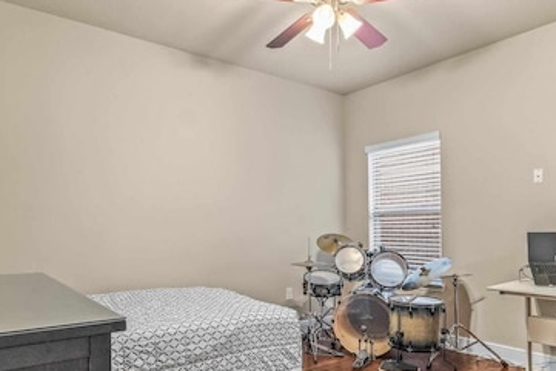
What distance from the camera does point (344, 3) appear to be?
102 inches

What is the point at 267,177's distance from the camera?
14.1 feet

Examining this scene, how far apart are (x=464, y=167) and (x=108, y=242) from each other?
304 cm

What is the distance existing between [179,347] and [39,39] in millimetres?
2427

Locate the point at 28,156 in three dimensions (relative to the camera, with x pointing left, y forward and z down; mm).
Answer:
(1743, 3052, -193)

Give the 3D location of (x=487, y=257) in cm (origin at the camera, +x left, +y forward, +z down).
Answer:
(-176, 360, 62)

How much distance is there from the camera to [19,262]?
2935mm

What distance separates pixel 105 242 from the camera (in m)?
3.29

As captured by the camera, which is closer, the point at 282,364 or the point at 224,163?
the point at 282,364

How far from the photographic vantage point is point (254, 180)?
165 inches

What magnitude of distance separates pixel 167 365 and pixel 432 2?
110 inches

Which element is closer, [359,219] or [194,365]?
[194,365]

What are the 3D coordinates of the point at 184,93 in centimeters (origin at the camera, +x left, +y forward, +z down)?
(81, 381, -78)

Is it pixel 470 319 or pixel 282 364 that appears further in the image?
pixel 470 319

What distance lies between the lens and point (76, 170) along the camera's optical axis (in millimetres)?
3224

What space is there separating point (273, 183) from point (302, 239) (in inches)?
26.4

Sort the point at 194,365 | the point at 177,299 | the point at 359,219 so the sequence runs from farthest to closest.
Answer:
the point at 359,219 → the point at 177,299 → the point at 194,365

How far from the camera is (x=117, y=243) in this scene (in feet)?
11.0

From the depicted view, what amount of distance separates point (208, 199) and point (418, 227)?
203 cm

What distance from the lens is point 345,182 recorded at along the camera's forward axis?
4909 mm

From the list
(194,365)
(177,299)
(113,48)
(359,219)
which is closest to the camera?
(194,365)

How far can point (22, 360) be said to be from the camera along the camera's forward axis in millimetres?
632

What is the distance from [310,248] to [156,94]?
7.02 feet
